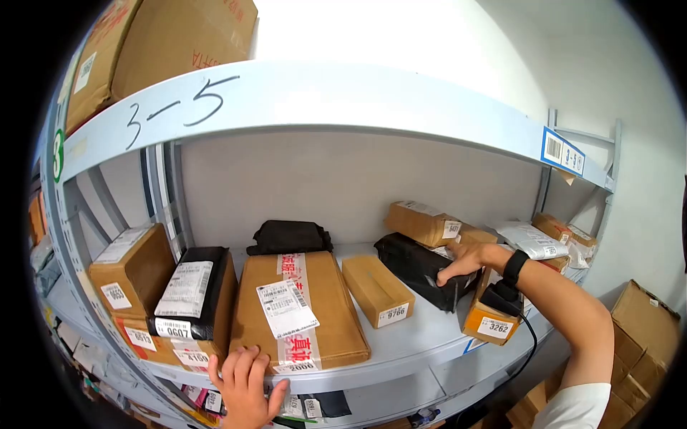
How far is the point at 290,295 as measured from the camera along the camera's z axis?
0.361m

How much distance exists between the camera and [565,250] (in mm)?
415

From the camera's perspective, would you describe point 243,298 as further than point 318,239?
No

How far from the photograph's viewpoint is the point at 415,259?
44.0cm

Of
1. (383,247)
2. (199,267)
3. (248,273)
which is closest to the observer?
(199,267)

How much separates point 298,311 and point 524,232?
57.8 cm

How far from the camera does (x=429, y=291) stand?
415mm

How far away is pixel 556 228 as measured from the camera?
0.514 metres

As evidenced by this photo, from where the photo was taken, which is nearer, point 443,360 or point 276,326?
point 276,326

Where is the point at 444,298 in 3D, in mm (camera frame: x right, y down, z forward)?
(151, 144, 392)

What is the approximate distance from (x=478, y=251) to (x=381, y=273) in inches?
7.36

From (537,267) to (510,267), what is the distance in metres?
0.042

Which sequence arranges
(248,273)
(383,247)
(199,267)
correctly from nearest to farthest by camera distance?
1. (199,267)
2. (248,273)
3. (383,247)

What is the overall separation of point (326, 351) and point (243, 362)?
0.381ft

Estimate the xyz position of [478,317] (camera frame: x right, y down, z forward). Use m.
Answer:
(0.186, 0.155, 0.306)

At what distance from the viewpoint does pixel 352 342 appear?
0.915ft

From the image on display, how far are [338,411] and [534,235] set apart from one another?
71.5 cm

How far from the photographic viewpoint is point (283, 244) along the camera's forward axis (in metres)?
0.481

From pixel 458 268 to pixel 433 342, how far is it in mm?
136

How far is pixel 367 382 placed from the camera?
11.83 inches

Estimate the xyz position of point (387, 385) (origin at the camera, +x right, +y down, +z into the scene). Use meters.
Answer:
(0.066, 0.500, 0.545)

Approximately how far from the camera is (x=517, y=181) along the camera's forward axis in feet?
2.428

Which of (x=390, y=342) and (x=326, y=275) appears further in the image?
(x=326, y=275)
